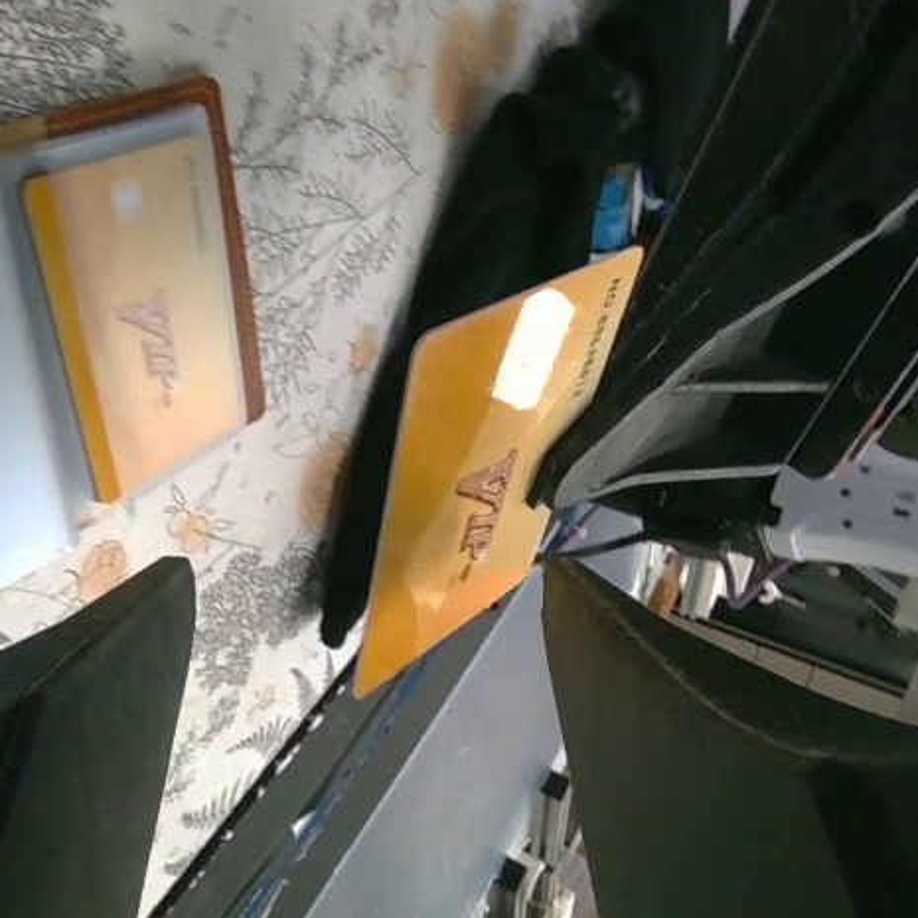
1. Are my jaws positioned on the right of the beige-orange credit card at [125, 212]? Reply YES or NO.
YES
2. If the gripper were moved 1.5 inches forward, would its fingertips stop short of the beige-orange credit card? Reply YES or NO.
YES
